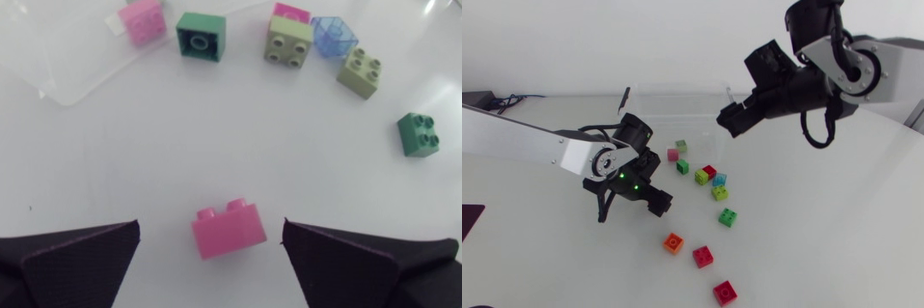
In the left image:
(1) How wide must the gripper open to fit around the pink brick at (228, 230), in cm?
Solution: 1.9 cm
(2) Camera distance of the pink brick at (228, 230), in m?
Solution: 0.105 m
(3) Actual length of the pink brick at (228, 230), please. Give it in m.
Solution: 0.032 m
